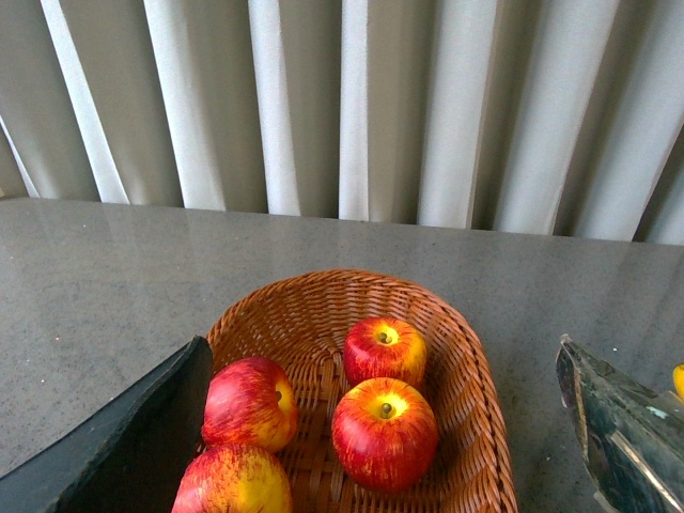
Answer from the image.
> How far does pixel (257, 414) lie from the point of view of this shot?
0.279 m.
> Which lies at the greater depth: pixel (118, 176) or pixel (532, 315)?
Pixel (118, 176).
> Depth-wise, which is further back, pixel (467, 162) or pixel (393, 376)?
Pixel (467, 162).
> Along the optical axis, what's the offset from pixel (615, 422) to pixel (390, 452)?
0.179 m.
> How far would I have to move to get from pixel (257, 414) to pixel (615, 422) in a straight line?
0.237 m.
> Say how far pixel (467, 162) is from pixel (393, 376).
0.406 m.
